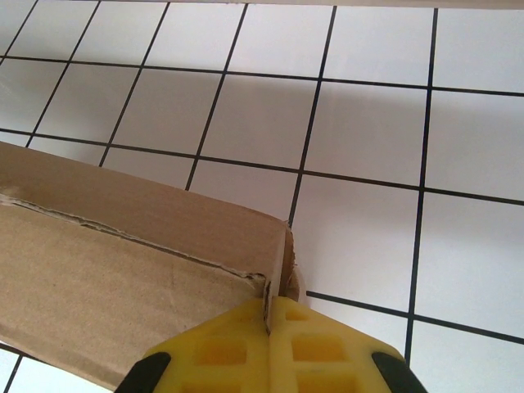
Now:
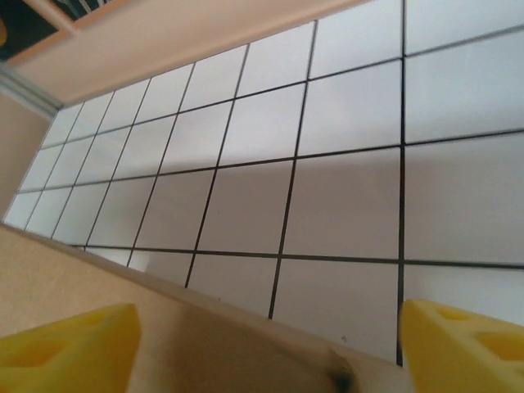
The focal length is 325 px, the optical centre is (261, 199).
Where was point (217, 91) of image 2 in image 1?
[122, 49]
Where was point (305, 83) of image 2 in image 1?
[222, 74]
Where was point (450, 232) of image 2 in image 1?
[322, 266]
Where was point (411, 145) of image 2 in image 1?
[308, 173]
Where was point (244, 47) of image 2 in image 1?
[163, 4]
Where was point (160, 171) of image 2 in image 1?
[38, 130]
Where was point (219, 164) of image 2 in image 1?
[113, 141]
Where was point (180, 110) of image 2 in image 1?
[73, 58]
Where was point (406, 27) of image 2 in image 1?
[329, 47]
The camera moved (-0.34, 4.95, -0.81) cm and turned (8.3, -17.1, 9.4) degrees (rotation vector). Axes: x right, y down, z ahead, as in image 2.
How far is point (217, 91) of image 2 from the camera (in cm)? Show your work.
Same point in image 1: (122, 49)
Lens distortion: small
Corrected for the turn = (122, 49) rotated by (-8.3, 17.1, -9.4) degrees = (214, 126)
Shift in y = 126 - 91 = 35 px
Pixels from centre = 126 - 199 = -73 px
Depth = (focal length · move down - pixels from centre · move ahead) / shift = (325 · 4.95 - (-73) · (-0.81)) / 35 = (1608.75 - 59.13) / 35 = 1549.62 / 35 = 44.3 cm
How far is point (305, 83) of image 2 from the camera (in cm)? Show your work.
Same point in image 1: (222, 74)
Lens distortion: small
Corrected for the turn = (222, 74) rotated by (-8.3, 17.1, -9.4) degrees = (304, 125)
Shift in y = 125 - 83 = 42 px
Pixels from centre = 125 - 199 = -74 px
Depth = (focal length · move down - pixels from centre · move ahead) / shift = (325 · 4.95 - (-74) · (-0.81)) / 42 = (1608.75 - 59.94) / 42 = 1548.81 / 42 = 36.9 cm
